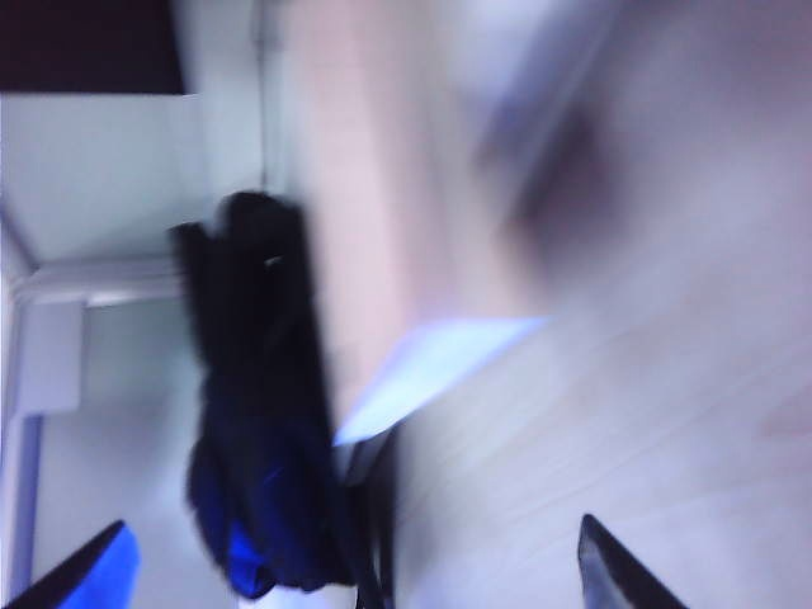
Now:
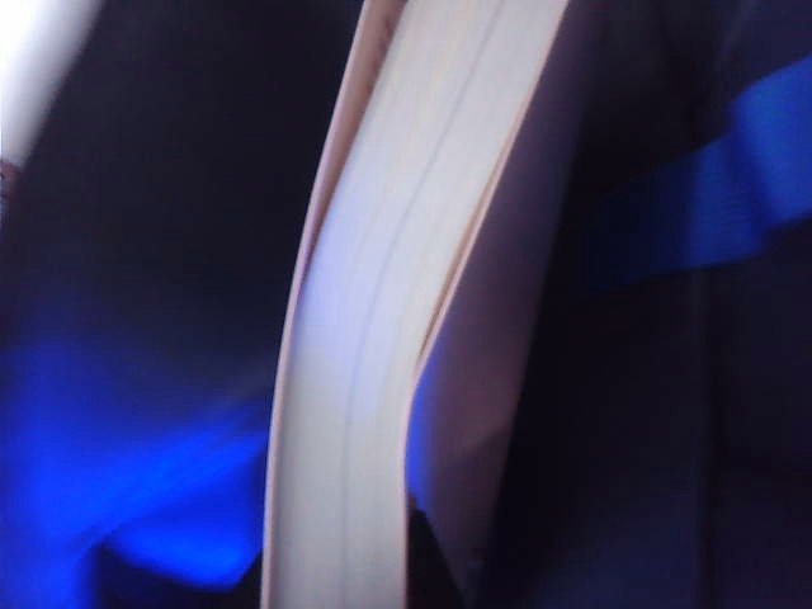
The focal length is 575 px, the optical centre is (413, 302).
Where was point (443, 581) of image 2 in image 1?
on the gripper
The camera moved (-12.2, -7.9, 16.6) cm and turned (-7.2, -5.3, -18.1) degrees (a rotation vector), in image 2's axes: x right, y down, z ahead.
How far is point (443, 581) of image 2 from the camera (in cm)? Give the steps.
In image 1: it moves with the camera, so can't triangulate
Estimated depth ≈ 8.1 cm
